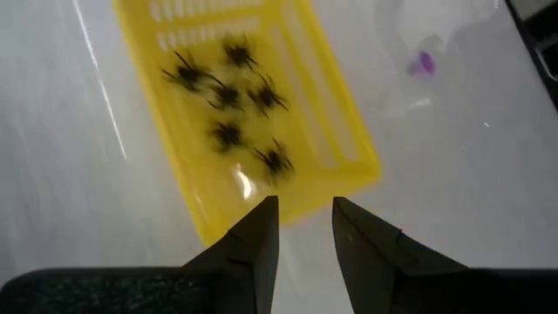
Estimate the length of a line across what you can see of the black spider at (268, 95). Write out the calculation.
True size ≈ 1.8 cm
Opposite edges: (256, 104), (275, 91)
Apparent size = √((275 - 256)² + (104 - 91)²) = 23 px
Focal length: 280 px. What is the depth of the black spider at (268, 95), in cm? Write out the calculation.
Distance = focal length · true size / apparent size = 280 · 1.8 / 23 = 21.9 cm
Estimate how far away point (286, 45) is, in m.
0.209
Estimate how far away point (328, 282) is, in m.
0.208
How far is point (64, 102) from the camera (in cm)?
18.0
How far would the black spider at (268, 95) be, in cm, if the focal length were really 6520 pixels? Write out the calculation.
Distance = focal length · true size / apparent size = 6520 · 1.8 / 23 = 510.3 cm
